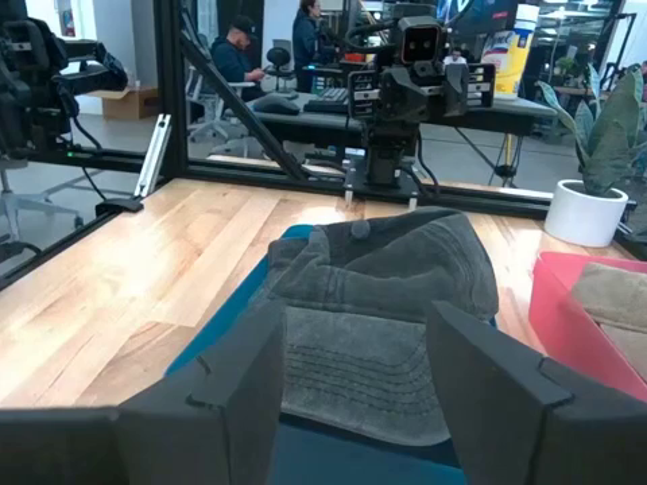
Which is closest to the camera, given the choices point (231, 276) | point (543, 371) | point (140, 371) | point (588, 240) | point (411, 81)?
point (543, 371)

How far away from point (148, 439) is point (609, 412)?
0.188ft

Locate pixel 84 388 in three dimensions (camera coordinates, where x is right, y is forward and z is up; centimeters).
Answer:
(-17.0, 30.8, -10.4)

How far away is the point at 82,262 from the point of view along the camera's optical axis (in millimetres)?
472

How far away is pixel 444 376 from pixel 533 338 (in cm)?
36.5

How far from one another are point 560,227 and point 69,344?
2.110 feet

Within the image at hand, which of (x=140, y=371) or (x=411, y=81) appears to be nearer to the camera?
(x=140, y=371)

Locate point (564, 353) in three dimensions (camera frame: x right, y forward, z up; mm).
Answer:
(199, 360, -92)

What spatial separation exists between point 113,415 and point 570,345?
1.273ft

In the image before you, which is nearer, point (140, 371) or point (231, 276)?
point (140, 371)

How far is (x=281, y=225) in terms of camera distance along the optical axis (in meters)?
0.605

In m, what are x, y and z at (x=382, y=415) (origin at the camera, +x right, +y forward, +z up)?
(0.032, 0.238, -0.095)

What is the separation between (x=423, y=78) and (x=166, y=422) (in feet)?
1.859

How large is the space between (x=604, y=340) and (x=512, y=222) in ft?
1.384

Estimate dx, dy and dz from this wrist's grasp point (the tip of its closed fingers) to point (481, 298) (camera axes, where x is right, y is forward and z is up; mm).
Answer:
(90, 169, -17)

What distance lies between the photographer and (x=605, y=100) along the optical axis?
56.8 cm

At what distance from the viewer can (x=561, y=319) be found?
367 millimetres

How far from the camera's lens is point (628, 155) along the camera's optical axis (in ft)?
1.904

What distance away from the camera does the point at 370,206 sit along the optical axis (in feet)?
2.302

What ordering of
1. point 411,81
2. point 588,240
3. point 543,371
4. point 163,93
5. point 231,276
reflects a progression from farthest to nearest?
point 163,93 → point 588,240 → point 411,81 → point 231,276 → point 543,371

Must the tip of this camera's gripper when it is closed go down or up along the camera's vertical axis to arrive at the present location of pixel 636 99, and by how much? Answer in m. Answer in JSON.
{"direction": "up", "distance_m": 0.193}

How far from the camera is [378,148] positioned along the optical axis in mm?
717

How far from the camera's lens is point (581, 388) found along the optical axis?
0.064 meters

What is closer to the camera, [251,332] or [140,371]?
[251,332]

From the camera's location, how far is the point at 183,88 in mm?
708

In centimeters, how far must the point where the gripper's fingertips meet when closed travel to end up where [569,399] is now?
5.4

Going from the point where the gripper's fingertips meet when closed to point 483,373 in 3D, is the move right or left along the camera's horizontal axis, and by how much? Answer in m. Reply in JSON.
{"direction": "right", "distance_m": 0.018}
